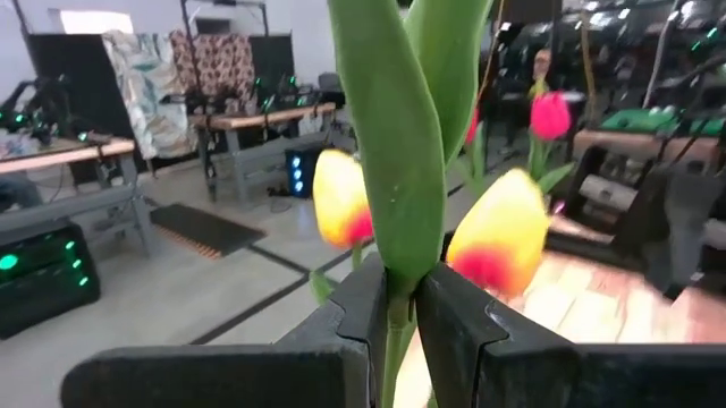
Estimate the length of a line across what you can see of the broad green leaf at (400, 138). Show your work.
Real size ≈ 1.8 cm
Endpoints: (360, 148), (441, 130)
Size in the image = √((441 − 360)² + (148 − 130)²) = 83 px
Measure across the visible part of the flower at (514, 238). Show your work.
Real size ≈ 2.9 cm
Endpoints: (472, 208), (540, 256)
Size in the image = √((540 − 472)² + (256 − 208)²) = 83 px
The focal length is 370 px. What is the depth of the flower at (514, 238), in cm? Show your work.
Distance = focal length × real size / size in the image = 370 × 2.9 / 83 = 12.9 cm
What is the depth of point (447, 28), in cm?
8.0
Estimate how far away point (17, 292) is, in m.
1.920
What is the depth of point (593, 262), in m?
0.696
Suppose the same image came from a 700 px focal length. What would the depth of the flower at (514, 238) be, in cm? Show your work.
Distance = focal length × real size / size in the image = 700 × 2.9 / 83 = 24.5 cm
